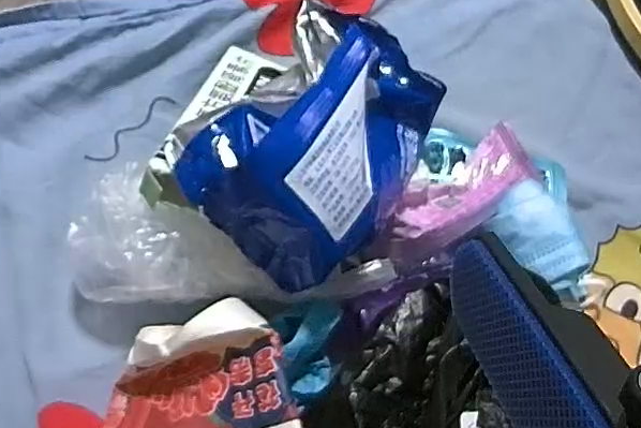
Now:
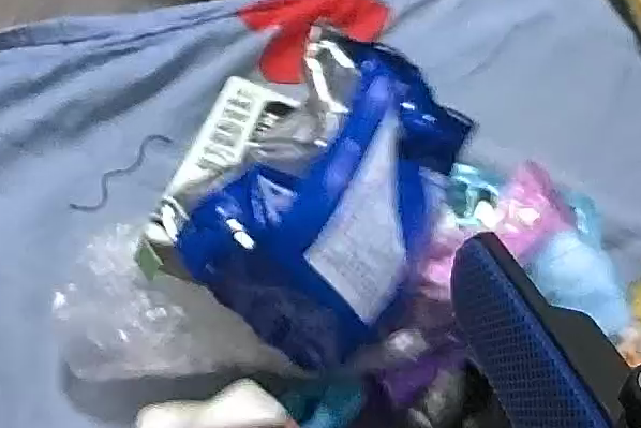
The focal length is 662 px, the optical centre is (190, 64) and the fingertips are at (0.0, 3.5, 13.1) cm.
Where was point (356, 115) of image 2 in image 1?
[335, 70]
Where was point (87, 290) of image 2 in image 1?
[98, 222]
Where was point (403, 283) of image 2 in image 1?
[378, 220]
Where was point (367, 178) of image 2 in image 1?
[342, 119]
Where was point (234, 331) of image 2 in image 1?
[226, 258]
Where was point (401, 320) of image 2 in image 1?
[375, 252]
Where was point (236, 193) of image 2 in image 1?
[226, 128]
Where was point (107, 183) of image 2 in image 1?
[119, 138]
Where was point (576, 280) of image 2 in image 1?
[534, 223]
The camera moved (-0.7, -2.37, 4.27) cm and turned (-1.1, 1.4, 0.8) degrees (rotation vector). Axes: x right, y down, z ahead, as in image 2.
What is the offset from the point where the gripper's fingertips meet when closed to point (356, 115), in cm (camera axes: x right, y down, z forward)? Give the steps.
Match in image 1: (335, 70)
Lens distortion: small
Corrected for the turn = (335, 70) rotated by (1.1, -1.4, -0.8) degrees = (318, 55)
Parallax in y = 55 - 115 = -60 px
Pixels from centre = 55 - 64 = -9 px
Depth = (focal length × move down - pixels from centre × move ahead) / parallax = (662 × (-2.37) - (-9) × 4.27) / (-60) = (-1568.94 - (-38.43)) / (-60) = -1530.51 / (-60) = 25.5 cm
Right of the camera ≈ 6.6 cm
Down from the camera ≈ 2.0 cm
Offset = (right, down, depth) - fingertips = (6.6, 2.0, 25.5) - (0.0, 3.5, 13.1) = (6.6, -1.5, 12.4) cm
Between the fingers? no
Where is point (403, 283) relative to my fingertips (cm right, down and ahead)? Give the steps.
Match in image 1: (378, 220)
Lens distortion: too large to triangulate
Depth ≈ 22.5 cm
Right of the camera ≈ 7.8 cm
Down from the camera ≈ 8.1 cm
Offset = (right, down, depth) - fingertips = (7.8, 8.1, 22.5) - (0.0, 3.5, 13.1) = (7.8, 4.6, 9.4) cm
Between the fingers? no
